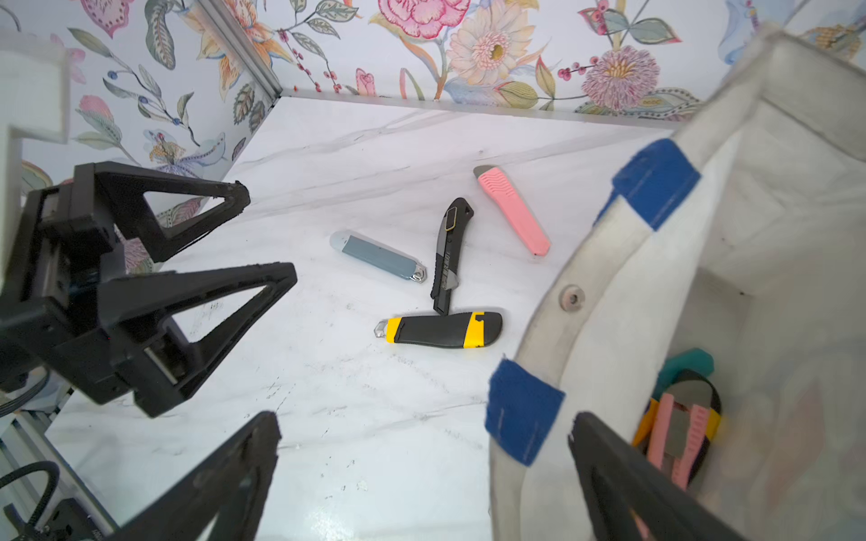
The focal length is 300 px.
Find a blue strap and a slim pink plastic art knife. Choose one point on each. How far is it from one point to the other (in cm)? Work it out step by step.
Blue strap: at (524, 402), depth: about 14.5 cm
Slim pink plastic art knife: at (491, 177), depth: about 43.5 cm
Gap across the image: about 18.1 cm
Depth gap = 43.5 - 14.5 = 29.0 cm
Distance = sqrt(gap across the image^2 + depth gap^2) = sqrt(18.1^2 + 29.0^2) = 34.2 cm
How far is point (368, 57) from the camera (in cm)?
56.6
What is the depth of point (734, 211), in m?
0.21
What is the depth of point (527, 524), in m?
0.14
